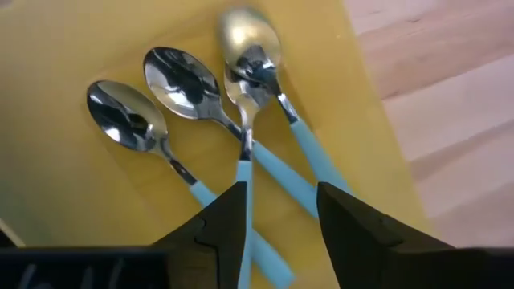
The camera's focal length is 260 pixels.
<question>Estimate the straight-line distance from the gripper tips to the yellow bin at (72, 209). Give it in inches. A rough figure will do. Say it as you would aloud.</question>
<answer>five inches</answer>
